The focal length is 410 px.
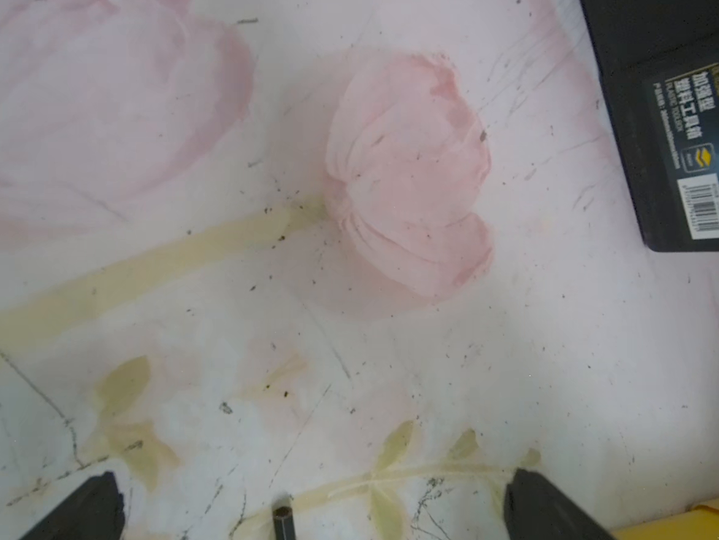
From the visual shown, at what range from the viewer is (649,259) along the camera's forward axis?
0.344 metres

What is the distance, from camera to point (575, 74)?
28.6cm

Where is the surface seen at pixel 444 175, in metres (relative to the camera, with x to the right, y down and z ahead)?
(0.040, -0.043, 0.208)

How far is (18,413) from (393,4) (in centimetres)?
20.5

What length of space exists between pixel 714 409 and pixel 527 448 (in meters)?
0.286

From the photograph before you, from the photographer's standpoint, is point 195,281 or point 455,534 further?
point 455,534

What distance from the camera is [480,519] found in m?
0.216

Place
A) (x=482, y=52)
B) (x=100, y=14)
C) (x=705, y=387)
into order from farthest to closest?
(x=705, y=387), (x=482, y=52), (x=100, y=14)

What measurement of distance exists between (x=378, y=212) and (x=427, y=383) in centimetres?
7.7

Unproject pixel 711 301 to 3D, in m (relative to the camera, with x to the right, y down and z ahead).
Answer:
(0.321, 0.027, 0.420)

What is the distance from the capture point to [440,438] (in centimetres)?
20.0

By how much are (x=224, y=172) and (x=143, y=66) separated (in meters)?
0.040

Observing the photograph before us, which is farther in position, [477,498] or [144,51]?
[477,498]

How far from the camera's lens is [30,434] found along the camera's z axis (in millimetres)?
105

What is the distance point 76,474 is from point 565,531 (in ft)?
0.404

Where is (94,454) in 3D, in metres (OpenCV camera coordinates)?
(-0.078, 0.051, 0.114)

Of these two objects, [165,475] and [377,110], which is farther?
[377,110]

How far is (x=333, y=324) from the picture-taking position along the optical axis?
16.6 cm

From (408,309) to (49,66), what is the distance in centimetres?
15.5

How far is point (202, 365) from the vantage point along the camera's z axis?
134mm

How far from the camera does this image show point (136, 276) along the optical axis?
122 mm

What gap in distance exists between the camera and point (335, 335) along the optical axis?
0.166 meters

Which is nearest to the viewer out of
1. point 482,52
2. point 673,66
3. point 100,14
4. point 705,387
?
point 100,14
